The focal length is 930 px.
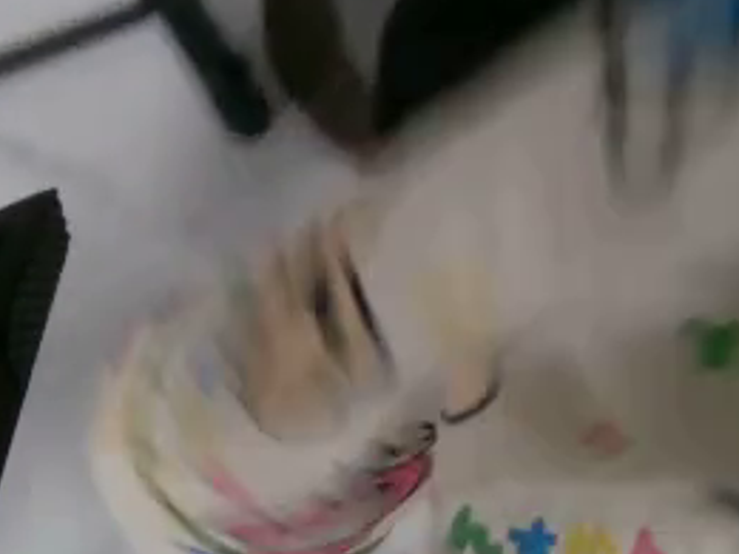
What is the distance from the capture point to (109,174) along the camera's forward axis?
0.725 metres

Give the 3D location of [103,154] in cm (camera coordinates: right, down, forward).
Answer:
(-21.1, -9.7, 72.9)

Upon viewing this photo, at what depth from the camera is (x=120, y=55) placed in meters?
0.761

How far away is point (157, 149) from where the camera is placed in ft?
2.445

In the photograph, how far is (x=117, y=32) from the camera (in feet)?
2.507

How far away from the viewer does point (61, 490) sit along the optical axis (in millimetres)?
638

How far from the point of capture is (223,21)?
0.804 m

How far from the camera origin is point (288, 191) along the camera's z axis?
2.534 ft

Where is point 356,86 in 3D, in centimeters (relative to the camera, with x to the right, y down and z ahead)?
(-1.0, -14.5, 69.9)

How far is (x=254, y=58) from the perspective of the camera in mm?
797

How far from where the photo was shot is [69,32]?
0.749 meters
